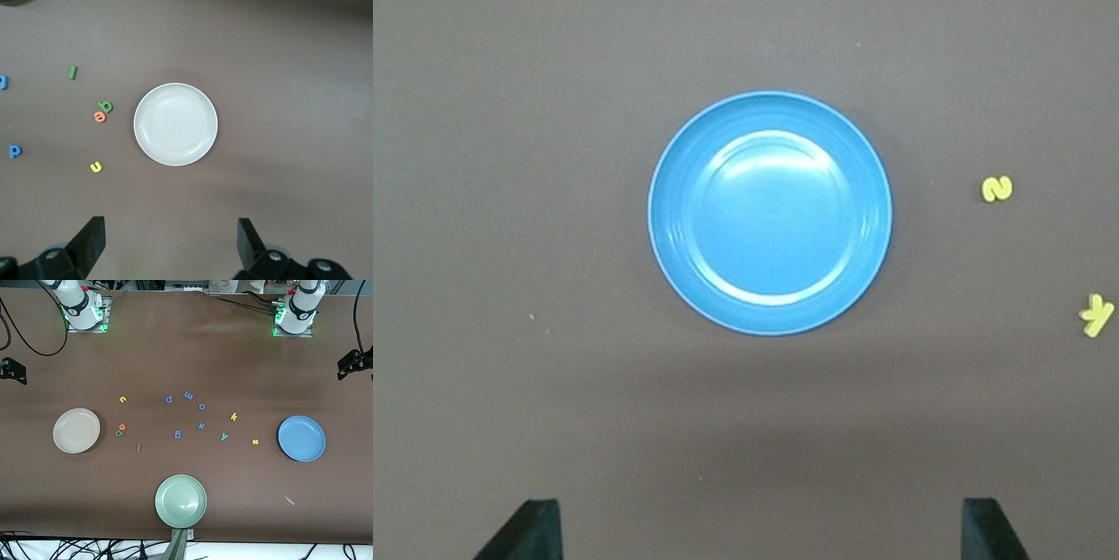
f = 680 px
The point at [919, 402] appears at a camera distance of 58.2 cm.
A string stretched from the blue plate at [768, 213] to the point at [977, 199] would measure 17.7 cm.
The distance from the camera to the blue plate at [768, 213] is 56.8 cm.
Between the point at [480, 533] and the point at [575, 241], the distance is 27.2 cm.
